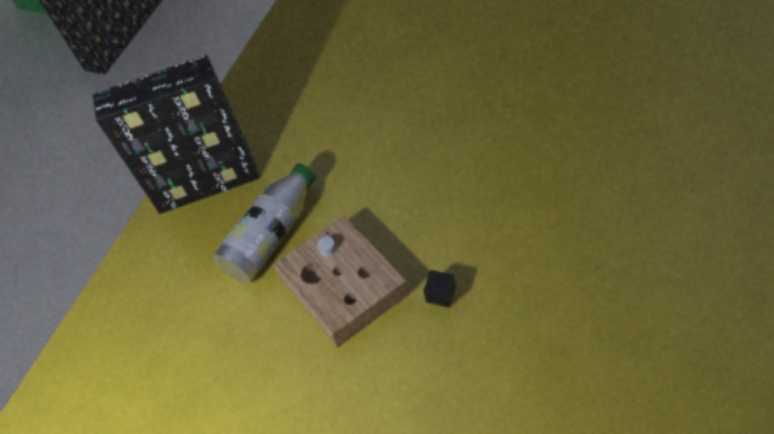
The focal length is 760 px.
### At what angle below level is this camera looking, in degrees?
roughly 53 deg

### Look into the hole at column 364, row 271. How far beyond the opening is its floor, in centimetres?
roughly 1.1 cm

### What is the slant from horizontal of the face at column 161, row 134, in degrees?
roughly 90 deg

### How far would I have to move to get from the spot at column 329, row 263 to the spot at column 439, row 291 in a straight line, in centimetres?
roughly 12.9 cm

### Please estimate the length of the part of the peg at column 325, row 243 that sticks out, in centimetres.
roughly 1.3 cm

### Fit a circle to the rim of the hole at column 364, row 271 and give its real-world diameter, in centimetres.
roughly 1.6 cm

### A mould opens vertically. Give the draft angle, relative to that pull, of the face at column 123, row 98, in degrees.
roughly 90 deg

